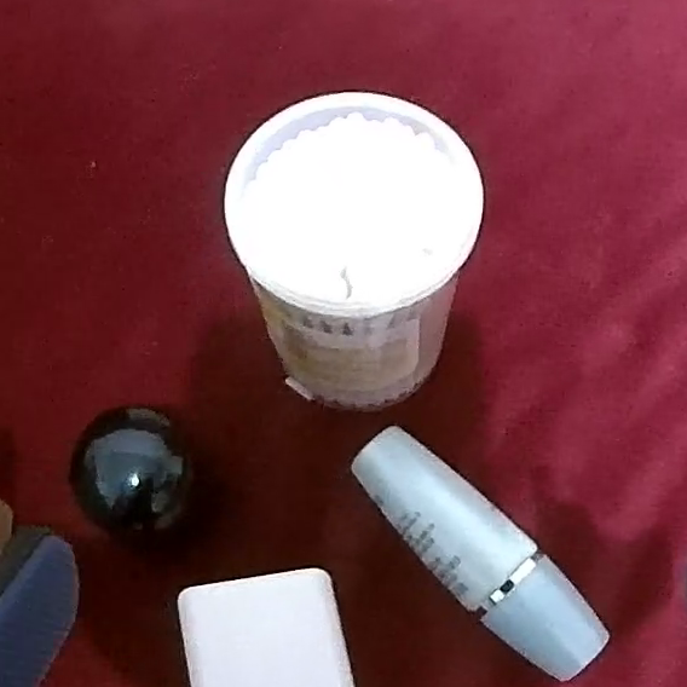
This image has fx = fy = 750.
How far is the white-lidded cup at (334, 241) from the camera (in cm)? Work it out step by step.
Actual span ≈ 5.7 cm
Opposite edges: (225, 207), (457, 281)
Span in the image = √((457 - 225)² + (281 - 207)²) = 244 px
Distance from the camera = focal length · actual span / span in the image = 750 · 5.7 / 244 = 17.5 cm
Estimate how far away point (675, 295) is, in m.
0.251
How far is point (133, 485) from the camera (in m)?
0.183
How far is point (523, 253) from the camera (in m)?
0.258
